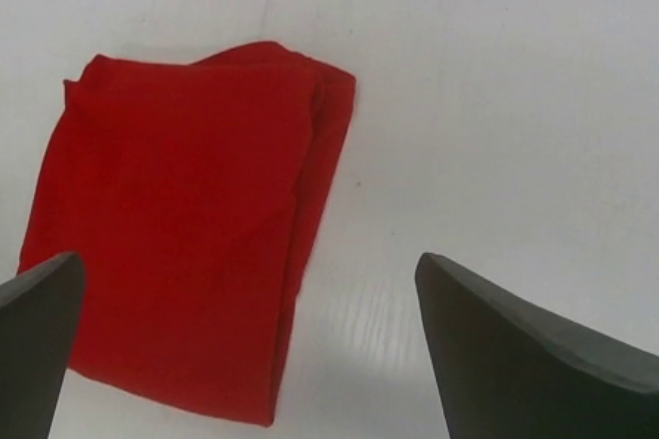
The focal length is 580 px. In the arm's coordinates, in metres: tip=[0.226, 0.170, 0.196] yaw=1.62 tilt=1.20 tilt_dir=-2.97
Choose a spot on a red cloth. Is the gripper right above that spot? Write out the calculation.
Red cloth: pixel (183, 181)
Going straight down, the gripper lands at: (349, 334)
Gap right in the image ≈ -0.088 m
Gap up in the image ≈ 0.088 m
Image right, in the arm's axes = (cos(yaw), sin(yaw)) = (cos(1.62), sin(1.62)) = (-0.049, 0.999)
Image up, in the arm's axes = (-sin(yaw), cos(yaw)) = (-0.999, -0.049)
Move = gap right × image right + gap up × image up = -0.088 × (-0.049, 0.999) + 0.088 × (-0.999, -0.049) = (-0.084, -0.092) m
Goal = tip + move = (0.226, 0.170) + (-0.084, -0.092) = (0.142, 0.078) m
Distance to move = √((-0.084)² + (-0.092)²) = 0.125 m
Lined up (within 0.02 m)? 0.125 ≥ 0.02, so no
